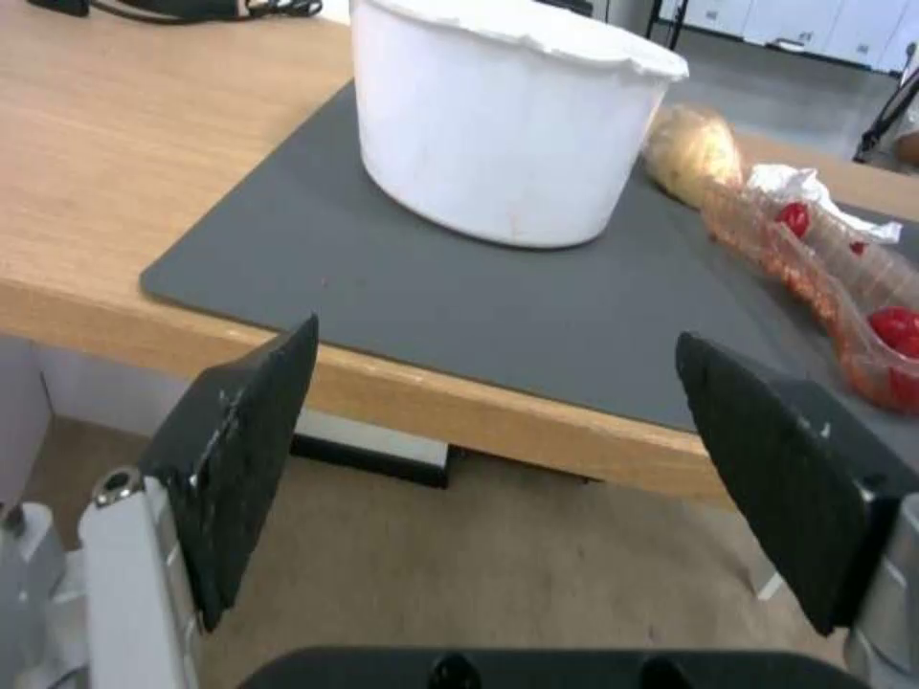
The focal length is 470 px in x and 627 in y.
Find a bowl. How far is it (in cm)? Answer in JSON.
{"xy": [508, 124], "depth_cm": 25.1}
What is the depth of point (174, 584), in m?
0.070
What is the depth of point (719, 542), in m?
1.263
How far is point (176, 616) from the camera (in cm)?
6.6
